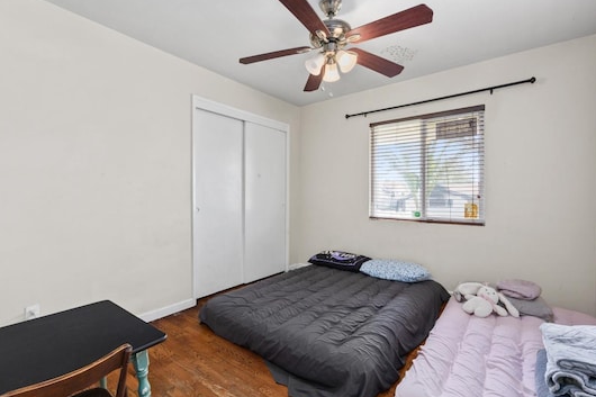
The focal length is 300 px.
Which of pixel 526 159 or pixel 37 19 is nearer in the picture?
pixel 37 19

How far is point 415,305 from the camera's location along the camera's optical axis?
2.47 metres

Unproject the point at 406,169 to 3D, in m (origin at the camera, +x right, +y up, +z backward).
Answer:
(1.24, 0.34, -3.49)

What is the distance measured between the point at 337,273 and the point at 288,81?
226 cm

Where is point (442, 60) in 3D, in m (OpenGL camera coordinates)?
(1.40, 1.34, -2.94)

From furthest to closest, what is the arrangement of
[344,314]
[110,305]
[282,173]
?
[282,173] → [344,314] → [110,305]

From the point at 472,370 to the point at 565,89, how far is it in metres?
2.52

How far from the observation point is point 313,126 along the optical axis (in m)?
4.29

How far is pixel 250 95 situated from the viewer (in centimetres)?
364

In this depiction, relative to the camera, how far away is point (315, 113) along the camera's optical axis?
4.26 metres

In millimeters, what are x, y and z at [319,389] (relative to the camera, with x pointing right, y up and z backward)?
(123, -1103, -1733)

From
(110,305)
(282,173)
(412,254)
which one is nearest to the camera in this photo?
(110,305)

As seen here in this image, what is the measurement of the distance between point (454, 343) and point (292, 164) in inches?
118

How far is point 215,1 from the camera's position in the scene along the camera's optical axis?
2.03 metres

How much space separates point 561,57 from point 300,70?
2306 mm

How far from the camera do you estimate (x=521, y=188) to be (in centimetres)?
286

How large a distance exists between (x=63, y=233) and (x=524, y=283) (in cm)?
376

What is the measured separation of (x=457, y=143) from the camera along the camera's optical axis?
3.18m

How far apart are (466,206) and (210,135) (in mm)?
2798

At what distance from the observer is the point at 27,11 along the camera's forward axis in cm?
194

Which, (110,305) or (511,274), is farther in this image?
(511,274)

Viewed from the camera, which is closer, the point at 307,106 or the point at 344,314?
the point at 344,314

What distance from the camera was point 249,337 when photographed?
2.14m
